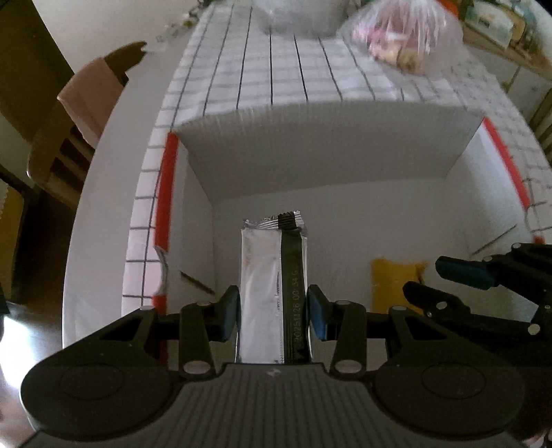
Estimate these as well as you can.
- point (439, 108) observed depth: 16.2 centimeters
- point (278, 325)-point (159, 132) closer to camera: point (278, 325)
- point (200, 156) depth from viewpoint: 20.0 centimeters
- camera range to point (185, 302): 15.9 centimeters
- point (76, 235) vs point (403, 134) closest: point (403, 134)
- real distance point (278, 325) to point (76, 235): 30.3 centimeters
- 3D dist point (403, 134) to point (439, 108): 4.2 centimeters
